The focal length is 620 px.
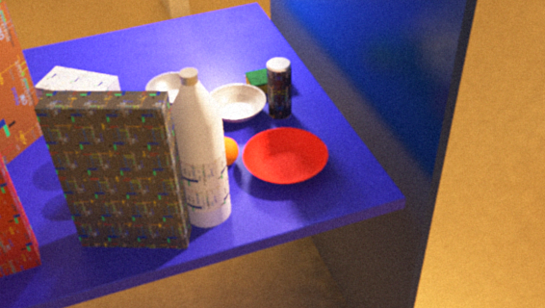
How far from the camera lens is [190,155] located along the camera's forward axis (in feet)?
3.413

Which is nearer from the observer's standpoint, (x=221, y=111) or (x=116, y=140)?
(x=116, y=140)

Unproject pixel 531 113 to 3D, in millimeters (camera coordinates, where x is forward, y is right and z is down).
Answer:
(2552, 1048, -166)

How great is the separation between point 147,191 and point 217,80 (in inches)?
22.18

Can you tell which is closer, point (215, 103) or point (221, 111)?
point (215, 103)

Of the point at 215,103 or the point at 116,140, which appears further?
the point at 215,103

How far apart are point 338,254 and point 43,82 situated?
0.943 m

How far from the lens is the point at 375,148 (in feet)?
4.559

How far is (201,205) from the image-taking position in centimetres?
111.5

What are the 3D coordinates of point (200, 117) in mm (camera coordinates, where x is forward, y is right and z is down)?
(1001, -116, -58)

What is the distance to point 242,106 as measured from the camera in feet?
4.707

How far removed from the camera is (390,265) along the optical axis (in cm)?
146.8

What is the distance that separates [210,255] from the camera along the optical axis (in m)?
1.104

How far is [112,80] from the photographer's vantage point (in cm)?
143.4

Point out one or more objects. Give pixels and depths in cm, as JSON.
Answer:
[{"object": "bottle", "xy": [201, 151], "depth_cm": 103.5}, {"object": "bowl", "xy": [285, 155], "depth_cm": 129.7}, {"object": "box", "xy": [117, 166], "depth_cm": 99.0}]

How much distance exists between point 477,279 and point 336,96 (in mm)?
806

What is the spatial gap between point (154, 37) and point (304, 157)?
65.0cm

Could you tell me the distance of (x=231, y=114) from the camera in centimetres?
141.3
